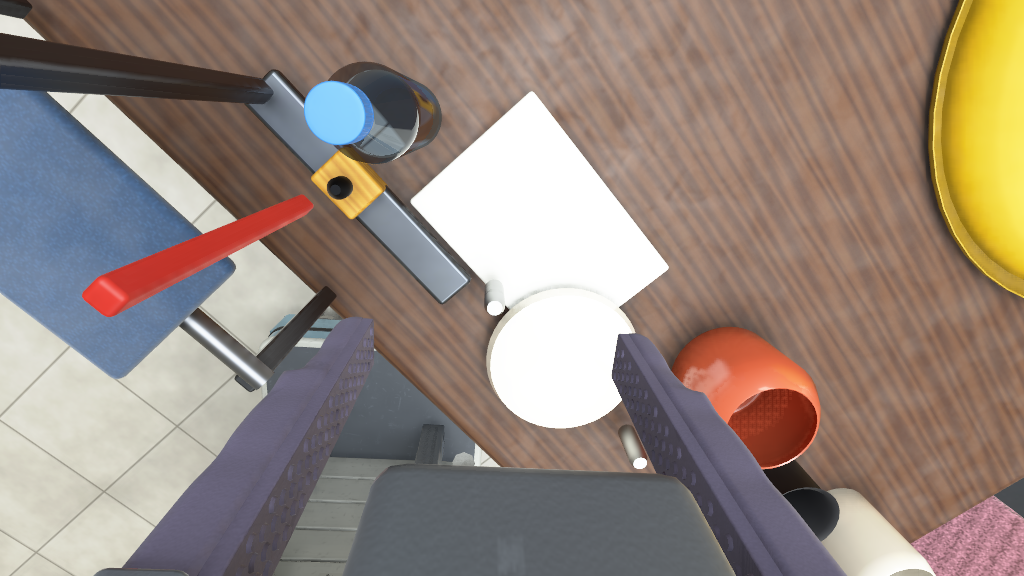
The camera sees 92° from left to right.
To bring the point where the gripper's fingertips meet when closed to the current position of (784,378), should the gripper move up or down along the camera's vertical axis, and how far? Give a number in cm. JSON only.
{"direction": "down", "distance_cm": 7.5}

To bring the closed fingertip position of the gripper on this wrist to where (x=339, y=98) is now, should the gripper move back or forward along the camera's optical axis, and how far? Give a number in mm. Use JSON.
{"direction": "forward", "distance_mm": 104}

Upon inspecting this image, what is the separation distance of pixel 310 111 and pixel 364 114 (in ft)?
0.10

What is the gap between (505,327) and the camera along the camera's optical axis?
1.904 ft

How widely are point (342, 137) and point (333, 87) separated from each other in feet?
0.09

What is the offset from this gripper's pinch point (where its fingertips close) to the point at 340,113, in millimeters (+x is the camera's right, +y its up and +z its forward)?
(-90, 117, 106)

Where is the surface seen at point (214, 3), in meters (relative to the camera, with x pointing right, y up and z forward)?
(-0.294, 0.281, 0.487)

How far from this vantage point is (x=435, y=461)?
113.4 cm

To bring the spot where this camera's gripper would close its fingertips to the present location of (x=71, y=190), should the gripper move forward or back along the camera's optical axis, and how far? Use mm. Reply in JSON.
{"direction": "forward", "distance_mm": 140}

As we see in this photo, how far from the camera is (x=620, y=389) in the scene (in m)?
0.16

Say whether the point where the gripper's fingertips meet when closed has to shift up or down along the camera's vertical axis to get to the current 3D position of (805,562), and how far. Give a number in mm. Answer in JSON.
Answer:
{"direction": "down", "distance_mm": 24}

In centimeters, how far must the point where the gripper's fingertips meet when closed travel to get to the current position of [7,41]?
27.2

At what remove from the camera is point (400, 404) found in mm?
1246

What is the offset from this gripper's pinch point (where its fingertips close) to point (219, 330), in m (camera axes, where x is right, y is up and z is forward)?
(-0.210, -0.011, 0.197)

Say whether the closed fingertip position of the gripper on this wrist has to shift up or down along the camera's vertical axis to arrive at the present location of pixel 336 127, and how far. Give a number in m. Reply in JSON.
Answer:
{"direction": "up", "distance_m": 0.110}

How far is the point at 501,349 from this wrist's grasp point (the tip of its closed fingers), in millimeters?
423

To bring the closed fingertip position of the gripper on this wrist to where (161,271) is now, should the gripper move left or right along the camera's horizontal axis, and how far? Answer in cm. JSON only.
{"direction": "left", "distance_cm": 14.8}

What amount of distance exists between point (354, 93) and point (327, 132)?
0.087 ft

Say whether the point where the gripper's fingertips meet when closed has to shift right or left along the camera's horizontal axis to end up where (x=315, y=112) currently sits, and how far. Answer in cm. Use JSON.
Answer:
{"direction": "left", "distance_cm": 10.3}

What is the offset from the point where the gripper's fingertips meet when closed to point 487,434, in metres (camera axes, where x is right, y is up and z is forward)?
(-0.028, -0.176, 0.496)
